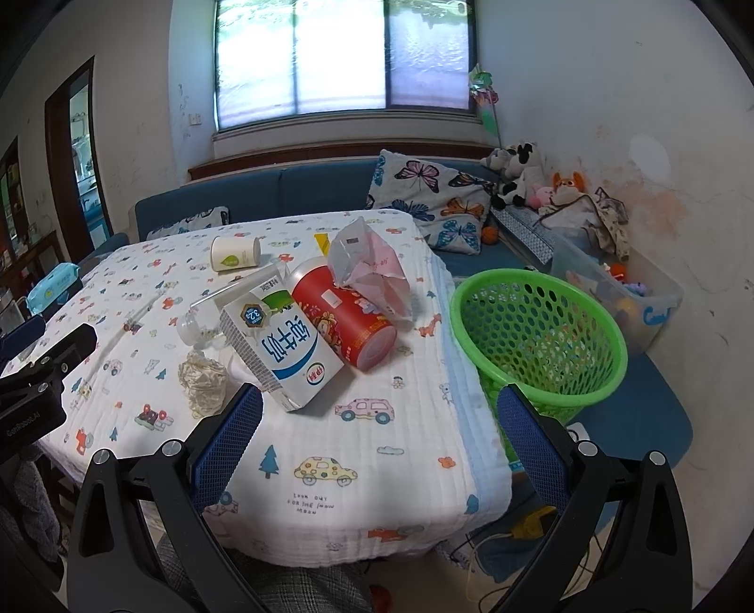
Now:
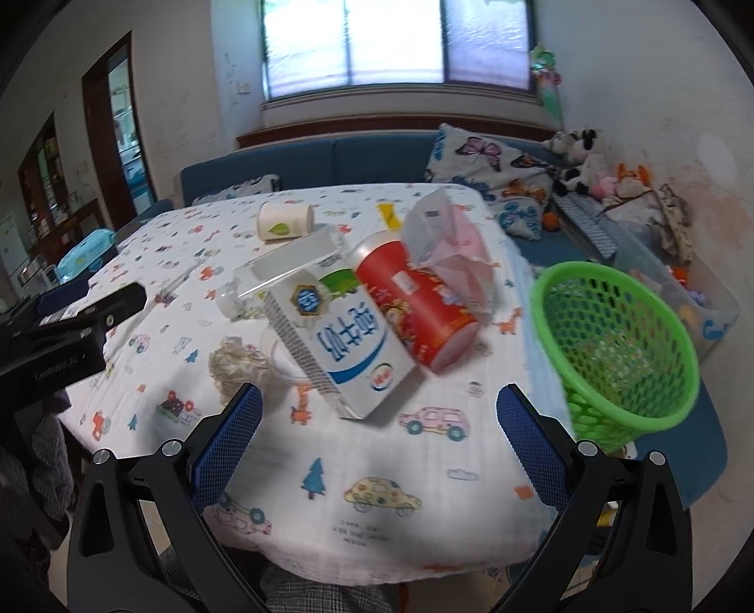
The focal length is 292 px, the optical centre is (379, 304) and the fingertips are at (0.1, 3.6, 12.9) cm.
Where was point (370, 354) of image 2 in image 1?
[305, 356]
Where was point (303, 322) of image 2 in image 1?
[250, 332]
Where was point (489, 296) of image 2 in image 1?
[409, 306]
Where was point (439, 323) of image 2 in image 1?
[359, 329]
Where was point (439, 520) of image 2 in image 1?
[374, 488]
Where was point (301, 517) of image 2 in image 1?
[261, 494]
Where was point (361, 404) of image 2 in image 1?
[300, 396]
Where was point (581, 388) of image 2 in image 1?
[500, 377]
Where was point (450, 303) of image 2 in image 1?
[368, 312]
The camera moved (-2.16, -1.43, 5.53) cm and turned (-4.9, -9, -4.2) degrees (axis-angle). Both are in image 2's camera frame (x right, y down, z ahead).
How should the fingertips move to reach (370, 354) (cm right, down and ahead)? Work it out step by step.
Match in image 1: (305, 356)
Lens distortion: small
Without the rotation = (305, 356) rotated by (4.9, 9, 4.2) degrees = (350, 326)
Shift in y = 326 − 354 = -28 px
Pixels from centre = 326 − 304 = 22 px
Depth = (focal length × move down − pixels from centre × move ahead) / shift = (292 × (-1.43) − 22 × 5.53) / (-28) = (-417.56 − 121.66) / (-28) = -539.22 / (-28) = 19.3 cm
Right of the camera = (x − centre x) × depth / focal length = (370 − 379) × 19.3 / 292 = -0.6 cm
Down from the camera = (y − centre y) × depth / focal length = (354 − 304) × 19.3 / 292 = 3.3 cm
From the fingertips = (right, down, depth) − fingertips = (-0.6, 3.3, 19.3) − (0.1, 3.6, 12.9) = (-0.7, -0.3, 6.4) cm
Would the fingertips close on that exact spot? no
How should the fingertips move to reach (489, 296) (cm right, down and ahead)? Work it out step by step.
Match in image 1: (409, 306)
Lens distortion: too large to triangulate
Depth by eye ≈ 27.0 cm
Right of the camera ≈ 10.8 cm
Down from the camera ≈ -0.7 cm
From the fingertips = (right, down, depth) − fingertips = (10.8, -0.7, 27.0) − (0.1, 3.6, 12.9) = (10.7, -4.3, 14.1) cm
Would the fingertips close on that exact spot? no
